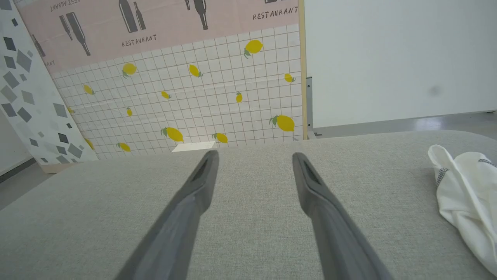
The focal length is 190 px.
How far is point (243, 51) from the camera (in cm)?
79.6
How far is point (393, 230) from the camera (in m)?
0.203
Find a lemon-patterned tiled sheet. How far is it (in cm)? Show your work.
Location: (211, 90)
Edges: (174, 45), (187, 142)
Apparent size = sqrt((187 - 174)^2 + (142 - 45)^2) = 98 px
Actual size: about 47.2 cm
Depth = focal length * actual size / apparent size = 190 * 47.2 / 98 = 91.5 cm
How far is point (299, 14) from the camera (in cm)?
71.5
